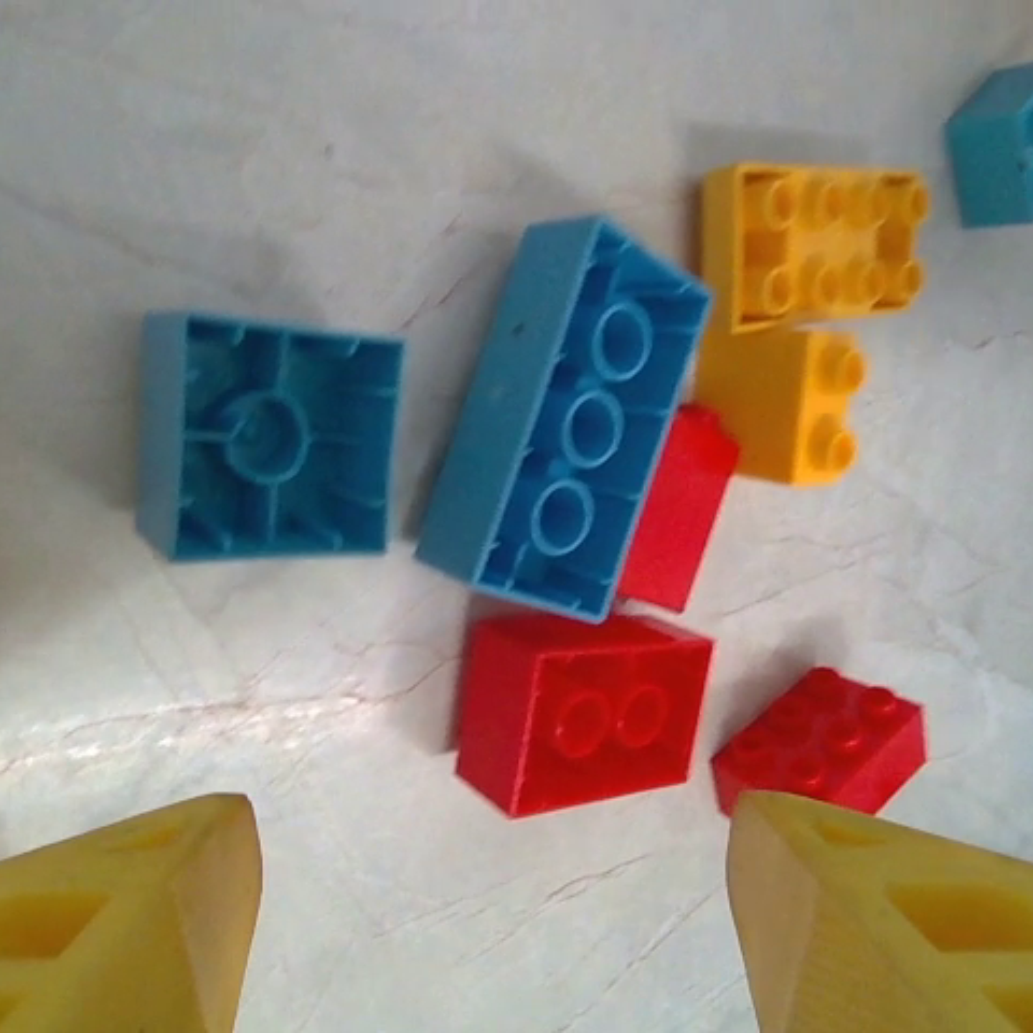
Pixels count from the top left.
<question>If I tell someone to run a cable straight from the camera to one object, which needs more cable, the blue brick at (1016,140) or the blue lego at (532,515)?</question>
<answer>the blue brick</answer>
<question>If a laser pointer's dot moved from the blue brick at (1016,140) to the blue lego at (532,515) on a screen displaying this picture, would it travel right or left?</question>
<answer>left</answer>
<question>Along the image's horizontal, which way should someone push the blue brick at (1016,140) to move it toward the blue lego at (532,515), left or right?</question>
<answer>left</answer>
